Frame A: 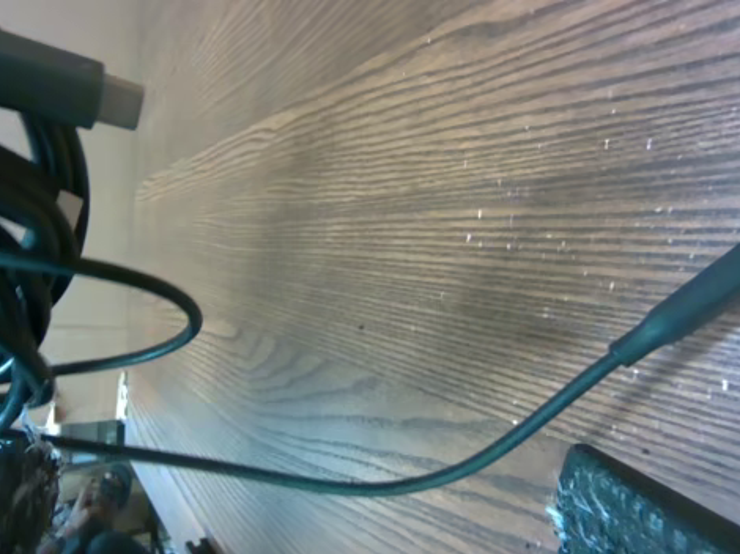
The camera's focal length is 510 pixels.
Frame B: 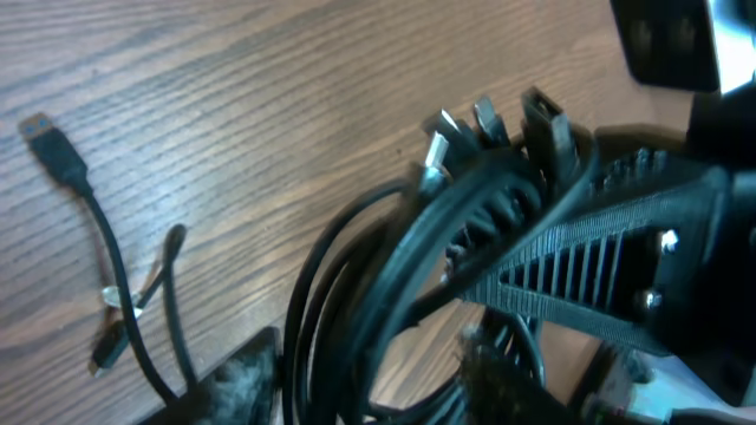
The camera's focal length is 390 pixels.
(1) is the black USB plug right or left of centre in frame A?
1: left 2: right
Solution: 2
